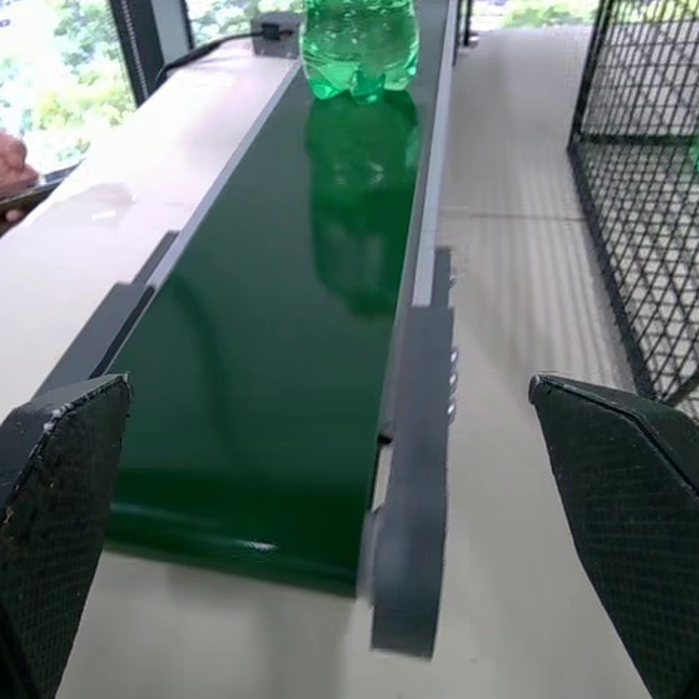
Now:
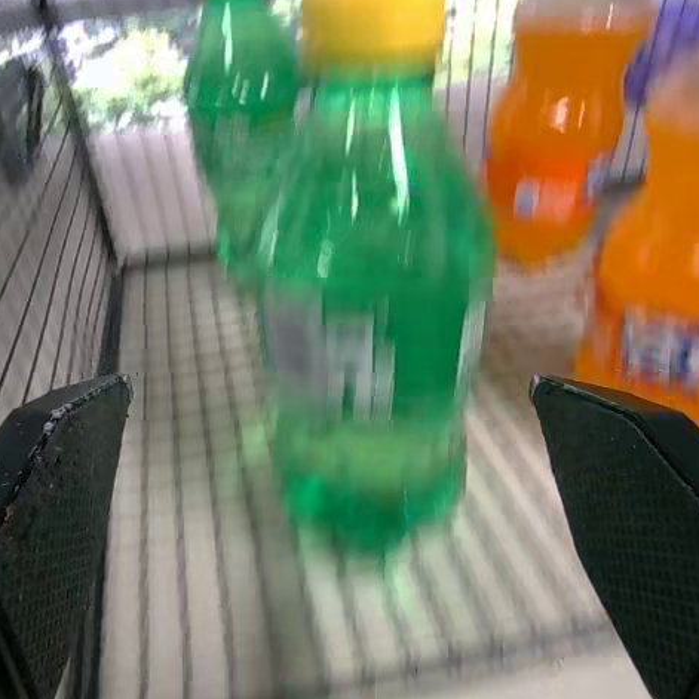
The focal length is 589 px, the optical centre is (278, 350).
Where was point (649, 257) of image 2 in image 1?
out of view
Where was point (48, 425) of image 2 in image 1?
on the gripper
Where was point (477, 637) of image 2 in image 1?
out of view
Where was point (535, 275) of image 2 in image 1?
out of view
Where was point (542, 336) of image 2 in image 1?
out of view
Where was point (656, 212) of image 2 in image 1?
out of view
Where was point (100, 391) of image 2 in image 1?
on the gripper
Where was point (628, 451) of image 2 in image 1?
on the gripper
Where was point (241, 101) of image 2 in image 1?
out of view
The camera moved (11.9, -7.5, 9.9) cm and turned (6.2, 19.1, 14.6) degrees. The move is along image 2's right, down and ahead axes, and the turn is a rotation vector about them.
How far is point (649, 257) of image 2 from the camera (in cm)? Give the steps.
Match in image 1: out of view, so can't triangulate
Estimated depth ≈ 17.1 cm
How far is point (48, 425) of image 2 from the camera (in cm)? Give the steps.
Match in image 1: it moves with the camera, so can't triangulate
Estimated depth ≈ 7.3 cm
